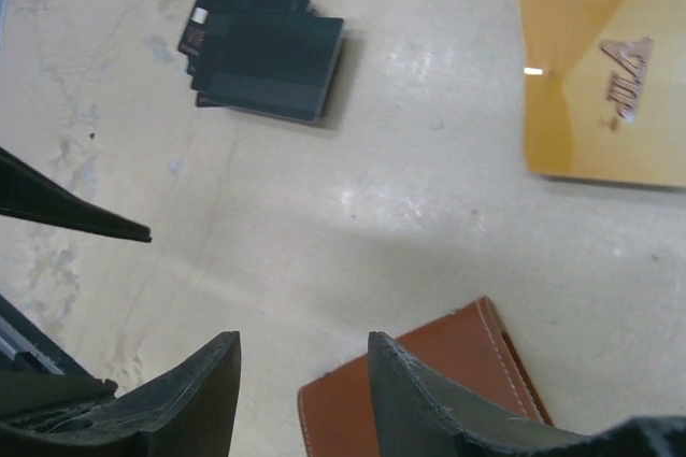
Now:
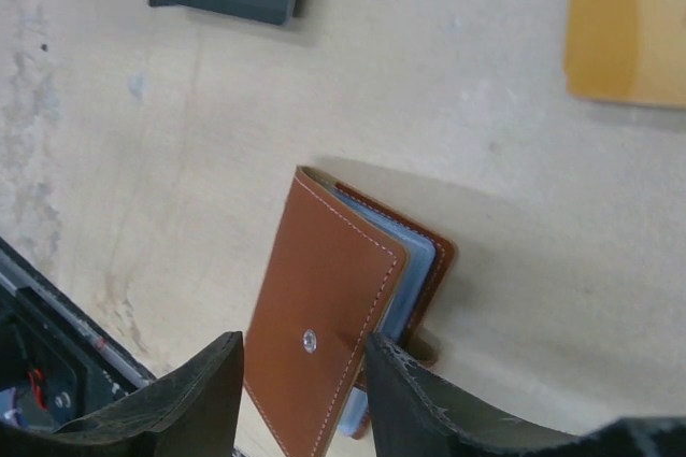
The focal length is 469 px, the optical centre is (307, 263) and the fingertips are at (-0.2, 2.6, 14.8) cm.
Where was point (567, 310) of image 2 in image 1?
[539, 338]
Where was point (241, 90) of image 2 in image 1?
[270, 171]
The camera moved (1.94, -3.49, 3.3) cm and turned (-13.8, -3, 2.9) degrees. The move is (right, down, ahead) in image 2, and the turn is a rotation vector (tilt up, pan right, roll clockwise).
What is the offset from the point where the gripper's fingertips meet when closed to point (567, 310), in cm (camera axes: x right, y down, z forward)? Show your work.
Match in image 1: (539, 338)
Lens distortion: small
With the camera's turn undone = (539, 338) rotated by (13.8, 3, -2.9) degrees = (570, 212)
Shift in y = 212 − 310 = -98 px
Pixels from centre = 212 − 263 = -51 px
Depth = (focal length × move down − pixels from centre × move ahead) ÷ shift = (469 × (-3.49) − (-51) × 3.3) ÷ (-98) = (-1636.81 − (-168.3)) ÷ (-98) = -1468.51 ÷ (-98) = 15.0 cm
Right of the camera = (x − centre x) × depth ÷ focal length = (567 − 307) × 15.0 ÷ 469 = 8.3 cm
Down from the camera = (y − centre y) × depth ÷ focal length = (310 − 263) × 15.0 ÷ 469 = 1.5 cm
Offset = (right, down, depth) − fingertips = (8.3, 1.5, 15.0) − (-0.2, 2.6, 14.8) = (8.5, -1.1, 0.2) cm
Between the fingers? no
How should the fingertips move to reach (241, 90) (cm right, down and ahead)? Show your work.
Match in image 1: (270, 171)
Lens distortion: small
With the camera's turn undone = (270, 171) rotated by (13.8, 3, -2.9) degrees = (285, 47)
Shift in x = 285 − 241 = 44 px
Pixels from centre = 285 − 307 = -22 px
Depth = (focal length × move right − pixels from centre × move ahead) ÷ shift = (469 × 1.94 − (-22) × 3.3) ÷ 44 = (909.86 − (-72.6)) ÷ 44 = 982.46 ÷ 44 = 22.3 cm
Right of the camera = (x − centre x) × depth ÷ focal length = (241 − 307) × 22.3 ÷ 469 = -3.1 cm
Down from the camera = (y − centre y) × depth ÷ focal length = (90 − 263) × 22.3 ÷ 469 = -8.2 cm
Offset = (right, down, depth) − fingertips = (-3.1, -8.2, 22.3) − (-0.2, 2.6, 14.8) = (-2.9, -10.8, 7.5) cm
Between the fingers? no
